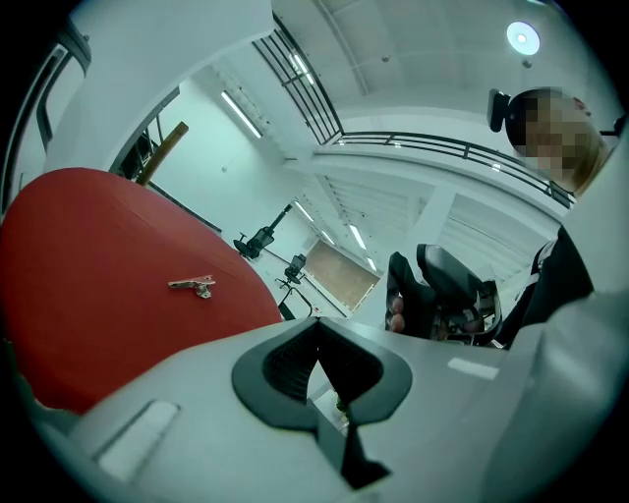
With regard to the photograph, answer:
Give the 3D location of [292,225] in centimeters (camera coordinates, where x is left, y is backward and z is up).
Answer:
(84.7, -503.6, 81.1)

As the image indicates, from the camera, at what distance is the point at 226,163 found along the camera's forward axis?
2823mm

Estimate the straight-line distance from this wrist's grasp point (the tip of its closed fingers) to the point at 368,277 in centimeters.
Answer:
514.7

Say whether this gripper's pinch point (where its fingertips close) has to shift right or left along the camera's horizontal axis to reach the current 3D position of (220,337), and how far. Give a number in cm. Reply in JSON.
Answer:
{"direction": "left", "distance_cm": 25.2}

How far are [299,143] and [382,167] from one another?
5.709 feet

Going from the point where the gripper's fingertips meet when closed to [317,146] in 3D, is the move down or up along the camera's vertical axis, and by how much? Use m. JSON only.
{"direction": "up", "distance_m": 2.136}

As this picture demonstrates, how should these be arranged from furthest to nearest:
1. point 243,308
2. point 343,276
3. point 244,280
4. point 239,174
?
point 343,276, point 239,174, point 244,280, point 243,308

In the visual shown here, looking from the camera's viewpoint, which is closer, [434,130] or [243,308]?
[243,308]

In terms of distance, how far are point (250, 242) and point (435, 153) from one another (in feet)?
12.942

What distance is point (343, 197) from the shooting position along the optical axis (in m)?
3.735

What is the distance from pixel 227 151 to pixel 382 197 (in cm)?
354.5

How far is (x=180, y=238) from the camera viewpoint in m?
0.489

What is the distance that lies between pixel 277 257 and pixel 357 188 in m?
3.683

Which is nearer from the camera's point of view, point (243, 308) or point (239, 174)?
point (243, 308)

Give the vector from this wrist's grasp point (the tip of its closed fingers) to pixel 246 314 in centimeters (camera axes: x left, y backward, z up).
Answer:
(25.6, -35.6, -17.8)

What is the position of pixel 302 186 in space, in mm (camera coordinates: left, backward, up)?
(457, -4384, 1951)

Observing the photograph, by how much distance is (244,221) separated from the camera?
379.8cm

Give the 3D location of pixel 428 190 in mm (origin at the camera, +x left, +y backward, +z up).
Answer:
(-1350, -1472, 711)

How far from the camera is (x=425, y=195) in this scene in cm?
160.0

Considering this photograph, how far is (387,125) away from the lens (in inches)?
106.39

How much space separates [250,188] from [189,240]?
3.496 m

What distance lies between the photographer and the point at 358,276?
498.6cm

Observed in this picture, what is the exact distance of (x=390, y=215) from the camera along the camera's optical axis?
3017mm

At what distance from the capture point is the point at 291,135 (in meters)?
2.424

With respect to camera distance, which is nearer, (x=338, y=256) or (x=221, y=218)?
(x=221, y=218)

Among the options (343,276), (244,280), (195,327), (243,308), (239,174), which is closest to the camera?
(195,327)

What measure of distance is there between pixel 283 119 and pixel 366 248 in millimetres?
4453
